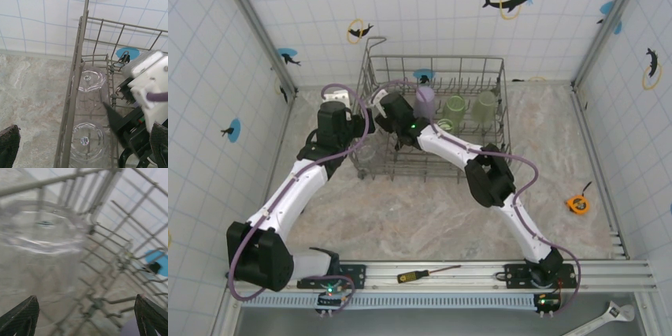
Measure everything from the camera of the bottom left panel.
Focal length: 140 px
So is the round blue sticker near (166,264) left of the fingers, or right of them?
right

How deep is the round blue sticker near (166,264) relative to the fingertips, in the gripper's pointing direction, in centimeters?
22 cm

